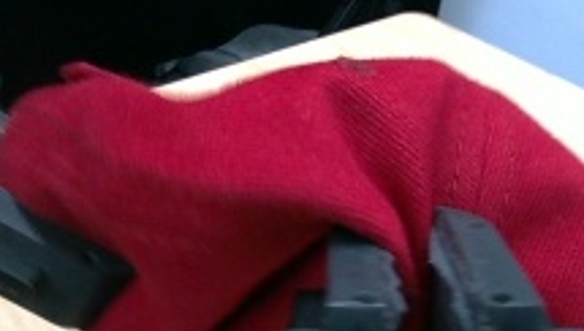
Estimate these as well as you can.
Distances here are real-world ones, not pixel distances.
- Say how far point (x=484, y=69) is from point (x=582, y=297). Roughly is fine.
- 50 cm
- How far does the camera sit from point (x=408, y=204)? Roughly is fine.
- 10 cm
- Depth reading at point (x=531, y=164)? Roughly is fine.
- 12 cm
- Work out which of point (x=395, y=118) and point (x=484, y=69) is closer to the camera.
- point (x=395, y=118)
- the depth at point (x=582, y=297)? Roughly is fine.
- 11 cm
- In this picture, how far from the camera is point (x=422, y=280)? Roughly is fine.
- 10 cm
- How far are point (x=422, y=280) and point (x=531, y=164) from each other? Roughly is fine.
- 4 cm
